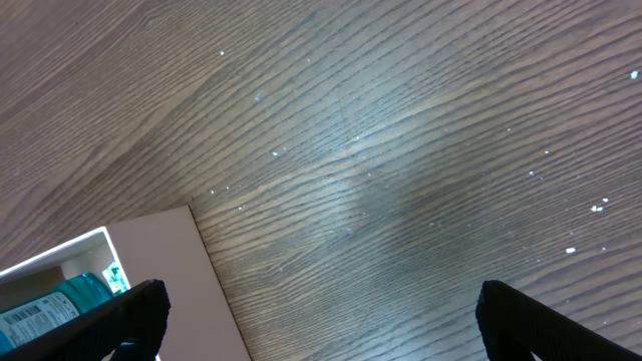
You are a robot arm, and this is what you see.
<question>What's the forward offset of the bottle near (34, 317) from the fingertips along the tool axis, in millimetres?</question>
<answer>139 millimetres</answer>
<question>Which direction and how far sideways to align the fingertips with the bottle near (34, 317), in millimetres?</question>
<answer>256 millimetres to the left</answer>
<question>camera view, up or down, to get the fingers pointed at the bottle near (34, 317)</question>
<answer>down</answer>
